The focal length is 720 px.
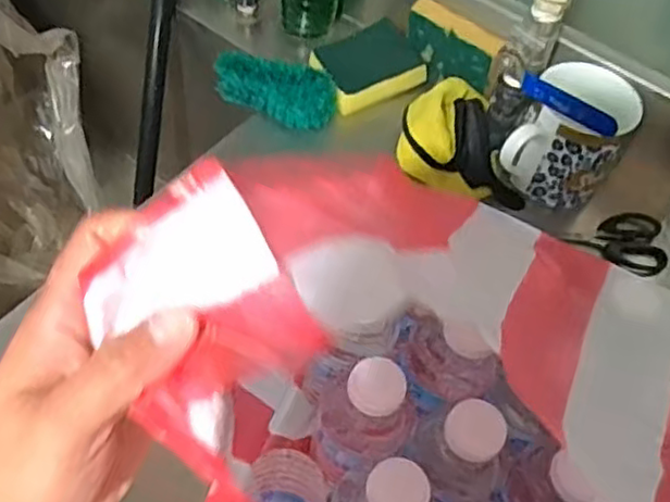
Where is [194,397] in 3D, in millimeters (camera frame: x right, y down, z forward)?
(-47, 49, 240)

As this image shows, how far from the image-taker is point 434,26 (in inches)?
28.71

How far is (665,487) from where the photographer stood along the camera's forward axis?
1.114 ft

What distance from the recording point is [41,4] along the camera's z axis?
3.410 ft

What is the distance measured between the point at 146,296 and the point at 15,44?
0.803 meters

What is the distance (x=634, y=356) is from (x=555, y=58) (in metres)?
0.377

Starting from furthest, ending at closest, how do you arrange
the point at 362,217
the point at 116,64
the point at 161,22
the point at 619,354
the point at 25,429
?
1. the point at 116,64
2. the point at 161,22
3. the point at 619,354
4. the point at 362,217
5. the point at 25,429

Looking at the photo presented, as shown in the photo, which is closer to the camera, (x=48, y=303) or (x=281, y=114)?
(x=48, y=303)

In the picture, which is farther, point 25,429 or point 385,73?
point 385,73

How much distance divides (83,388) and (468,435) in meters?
0.228

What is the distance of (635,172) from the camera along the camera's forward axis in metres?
0.749

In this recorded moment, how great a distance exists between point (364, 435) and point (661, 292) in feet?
0.640

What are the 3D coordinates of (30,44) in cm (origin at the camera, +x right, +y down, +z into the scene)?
(-39.3, -26.8, 91.7)

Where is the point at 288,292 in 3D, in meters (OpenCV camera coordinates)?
(-0.014, 0.012, 0.214)

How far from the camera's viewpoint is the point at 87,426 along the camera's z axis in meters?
0.222

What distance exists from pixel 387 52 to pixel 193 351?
56.3cm

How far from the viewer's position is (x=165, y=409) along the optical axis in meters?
0.239

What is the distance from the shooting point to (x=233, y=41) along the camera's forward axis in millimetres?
816

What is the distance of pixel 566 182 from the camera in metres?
0.659

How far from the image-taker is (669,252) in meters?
0.684

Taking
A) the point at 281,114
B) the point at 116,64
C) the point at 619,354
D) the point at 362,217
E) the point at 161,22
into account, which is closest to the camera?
the point at 362,217

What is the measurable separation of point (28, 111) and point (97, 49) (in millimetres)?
137
